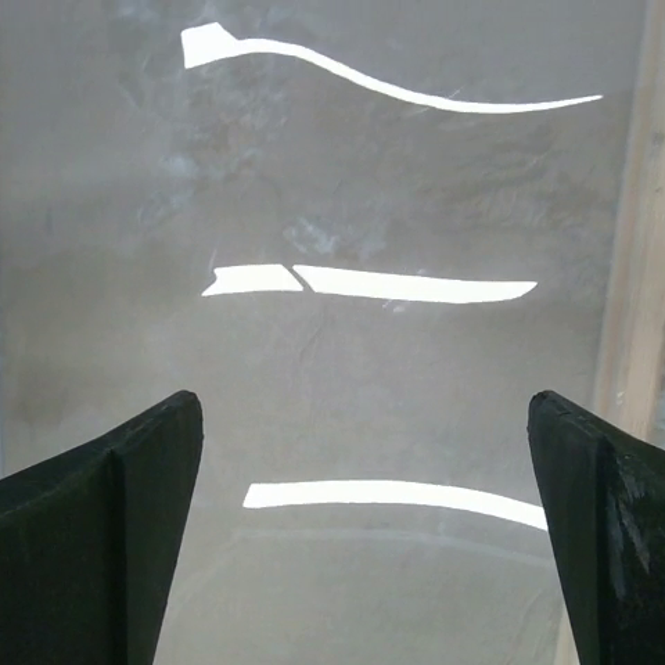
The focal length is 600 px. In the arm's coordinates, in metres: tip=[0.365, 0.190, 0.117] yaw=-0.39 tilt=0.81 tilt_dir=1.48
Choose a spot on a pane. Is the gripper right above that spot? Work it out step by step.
Pane: at (305, 245)
Where the gripper would land: (441, 347)
Offset right in the picture ≈ -0.059 m
Offset up in the picture ≈ 0.042 m
Picture right, in the arm's axes = (cos(yaw), sin(yaw)) = (cos(-0.39), sin(-0.39)) = (0.925, -0.380)
Picture up, in the arm's axes = (-sin(yaw), cos(yaw)) = (0.380, 0.925)
Move = offset right * picture right + offset up * picture up = -0.059 * (0.925, -0.380) + 0.042 * (0.380, 0.925) = (-0.039, 0.061) m
Target = tip + move = (0.365, 0.190) + (-0.039, 0.061) = (0.326, 0.251) m
Distance to move = sqrt((-0.039)^2 + 0.061^2) = 0.072 m
Lined up (within 0.02 m)? 0.072 >= 0.02, so no
